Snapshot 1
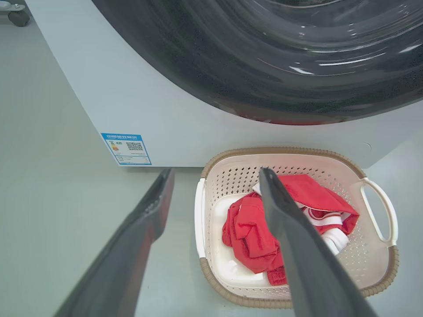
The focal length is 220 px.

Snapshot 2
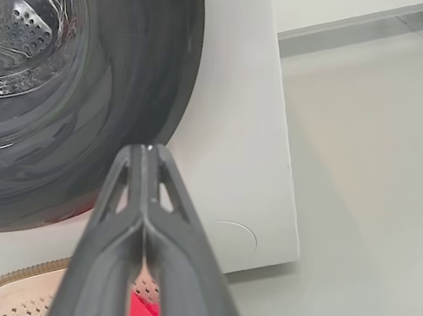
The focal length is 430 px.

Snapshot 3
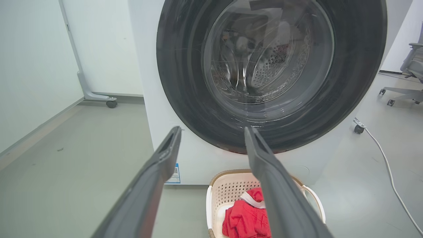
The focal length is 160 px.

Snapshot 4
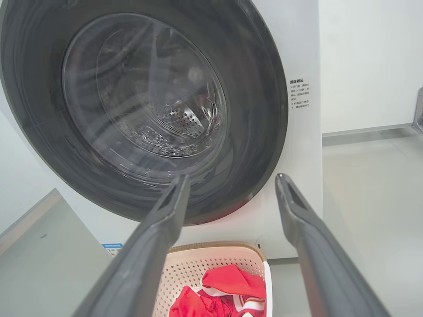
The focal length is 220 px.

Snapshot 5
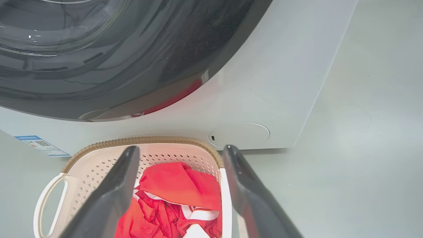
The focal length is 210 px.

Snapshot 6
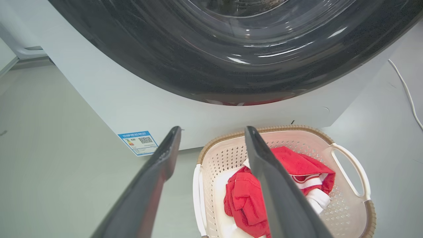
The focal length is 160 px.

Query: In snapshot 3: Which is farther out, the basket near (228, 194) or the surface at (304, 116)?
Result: basket near (228, 194)
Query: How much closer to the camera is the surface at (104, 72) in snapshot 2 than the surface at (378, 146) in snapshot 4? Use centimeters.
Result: 52.0
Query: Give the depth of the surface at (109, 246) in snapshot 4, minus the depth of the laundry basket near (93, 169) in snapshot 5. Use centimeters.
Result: 26.1
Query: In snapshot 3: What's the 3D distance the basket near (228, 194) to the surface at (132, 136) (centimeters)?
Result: 56.7
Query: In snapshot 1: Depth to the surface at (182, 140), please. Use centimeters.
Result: 39.6
